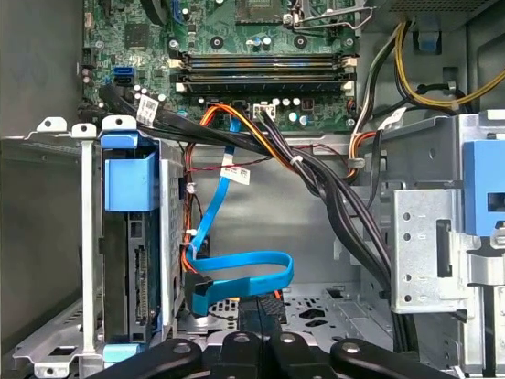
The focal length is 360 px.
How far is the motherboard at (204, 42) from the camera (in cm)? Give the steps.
Actual span ≈ 24.6 cm
Endpoints: (84, 42), (358, 42)
Apparent span = 358 - 84 = 274 px
Distance from the camera = focal length × actual span / apparent span = 360 × 24.6 / 274 = 32.3 cm
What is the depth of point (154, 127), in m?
0.261
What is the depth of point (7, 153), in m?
0.212
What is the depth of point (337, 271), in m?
0.340
